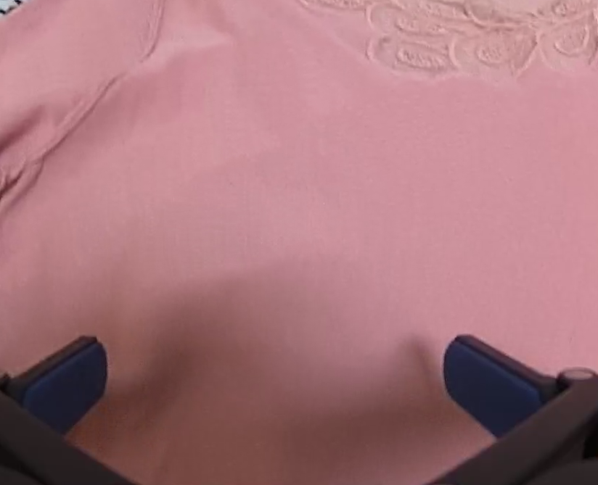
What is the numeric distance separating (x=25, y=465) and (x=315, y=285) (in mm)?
122

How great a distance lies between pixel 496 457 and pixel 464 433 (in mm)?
91

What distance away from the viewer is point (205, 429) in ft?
0.501

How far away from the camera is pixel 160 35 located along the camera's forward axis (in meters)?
0.237

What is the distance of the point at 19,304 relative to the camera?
169 mm

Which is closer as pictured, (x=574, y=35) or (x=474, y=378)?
(x=474, y=378)

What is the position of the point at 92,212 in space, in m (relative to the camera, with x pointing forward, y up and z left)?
(0.187, 0.010, 0.075)

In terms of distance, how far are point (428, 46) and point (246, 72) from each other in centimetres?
8.9

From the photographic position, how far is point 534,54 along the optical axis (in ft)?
0.778

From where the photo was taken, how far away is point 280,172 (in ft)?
0.654

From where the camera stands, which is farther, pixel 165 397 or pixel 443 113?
pixel 443 113

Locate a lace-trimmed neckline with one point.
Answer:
(464, 40)

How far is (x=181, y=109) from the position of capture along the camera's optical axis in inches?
8.32

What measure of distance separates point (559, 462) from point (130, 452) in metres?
0.121

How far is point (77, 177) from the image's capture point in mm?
194

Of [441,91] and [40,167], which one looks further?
[441,91]

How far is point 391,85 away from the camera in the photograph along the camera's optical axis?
0.226 metres

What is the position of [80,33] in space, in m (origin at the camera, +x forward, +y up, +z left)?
(0.232, 0.100, 0.106)
